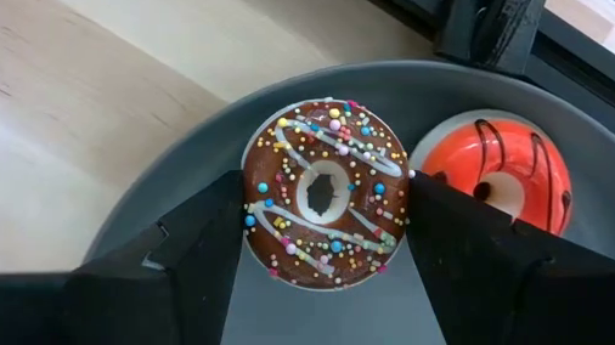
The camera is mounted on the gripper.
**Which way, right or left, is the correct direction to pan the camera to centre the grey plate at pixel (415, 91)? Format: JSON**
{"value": "right"}

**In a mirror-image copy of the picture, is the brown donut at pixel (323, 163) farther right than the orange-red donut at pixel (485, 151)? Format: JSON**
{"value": "yes"}

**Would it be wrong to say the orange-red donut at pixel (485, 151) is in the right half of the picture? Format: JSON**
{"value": "no"}

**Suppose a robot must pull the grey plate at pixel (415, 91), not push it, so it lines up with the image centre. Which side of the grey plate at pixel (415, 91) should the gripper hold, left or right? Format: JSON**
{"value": "left"}

